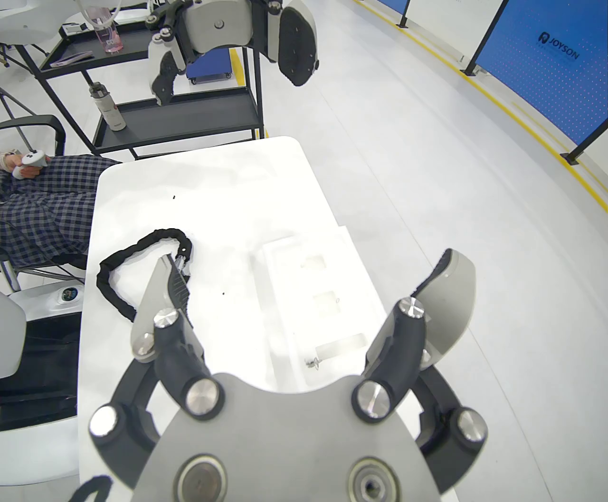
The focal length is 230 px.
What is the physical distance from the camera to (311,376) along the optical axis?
38.9 cm

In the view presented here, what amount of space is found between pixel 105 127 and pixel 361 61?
281.4cm

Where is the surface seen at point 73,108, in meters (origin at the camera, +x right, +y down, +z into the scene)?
(-1.908, -1.149, 1.783)

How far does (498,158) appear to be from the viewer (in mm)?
1769

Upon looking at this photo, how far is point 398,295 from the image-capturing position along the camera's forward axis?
1148 millimetres

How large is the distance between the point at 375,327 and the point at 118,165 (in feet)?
2.663

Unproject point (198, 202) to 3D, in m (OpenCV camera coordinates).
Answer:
(-0.259, -0.106, 0.596)

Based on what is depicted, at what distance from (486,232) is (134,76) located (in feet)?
10.646

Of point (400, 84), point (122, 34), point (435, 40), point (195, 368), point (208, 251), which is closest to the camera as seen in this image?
point (195, 368)

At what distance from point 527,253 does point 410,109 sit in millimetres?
1583

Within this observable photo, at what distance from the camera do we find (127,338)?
0.432 metres

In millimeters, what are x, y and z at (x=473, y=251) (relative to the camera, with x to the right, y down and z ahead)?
(1058, 56, 1294)

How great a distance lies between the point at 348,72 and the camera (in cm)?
241.0

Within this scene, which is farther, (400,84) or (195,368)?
(400,84)

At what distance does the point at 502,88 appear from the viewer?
2.369 meters

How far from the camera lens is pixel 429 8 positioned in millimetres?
2702

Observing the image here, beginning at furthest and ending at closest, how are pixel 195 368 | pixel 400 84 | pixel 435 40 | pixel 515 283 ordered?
pixel 435 40 → pixel 400 84 → pixel 515 283 → pixel 195 368

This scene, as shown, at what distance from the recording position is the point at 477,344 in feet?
3.370

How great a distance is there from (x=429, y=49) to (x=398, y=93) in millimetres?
1538

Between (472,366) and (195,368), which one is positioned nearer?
(195,368)

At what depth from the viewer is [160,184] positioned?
24.40 inches

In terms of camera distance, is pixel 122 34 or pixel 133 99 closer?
pixel 122 34

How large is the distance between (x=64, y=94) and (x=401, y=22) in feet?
14.326
